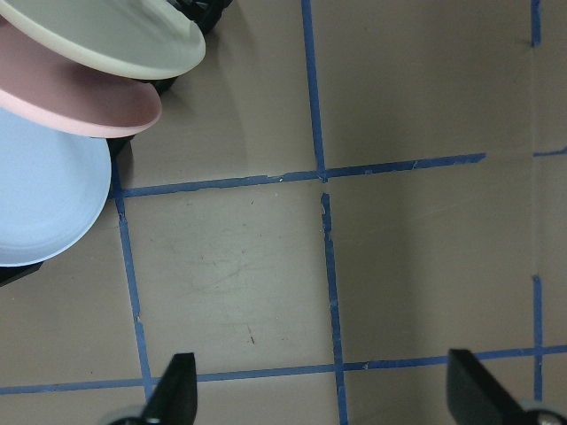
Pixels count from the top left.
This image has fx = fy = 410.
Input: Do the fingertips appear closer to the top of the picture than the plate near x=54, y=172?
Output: no
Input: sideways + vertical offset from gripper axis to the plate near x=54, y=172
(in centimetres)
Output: left 27.9 cm / up 7.0 cm
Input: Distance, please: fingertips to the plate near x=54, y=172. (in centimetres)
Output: 42.8 cm
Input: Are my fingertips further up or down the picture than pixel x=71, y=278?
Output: down
